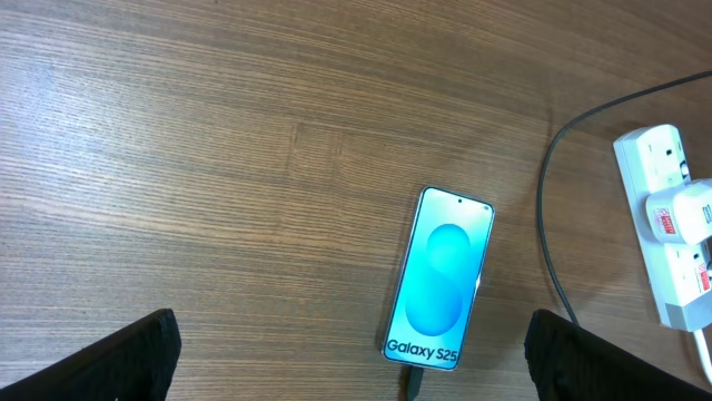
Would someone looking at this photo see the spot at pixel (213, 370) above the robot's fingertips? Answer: No.
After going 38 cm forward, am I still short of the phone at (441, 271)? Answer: No.
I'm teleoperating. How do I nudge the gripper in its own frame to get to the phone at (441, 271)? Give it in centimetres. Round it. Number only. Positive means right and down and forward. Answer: [7, 11, 17]
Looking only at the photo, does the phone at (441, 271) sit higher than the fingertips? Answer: Yes.
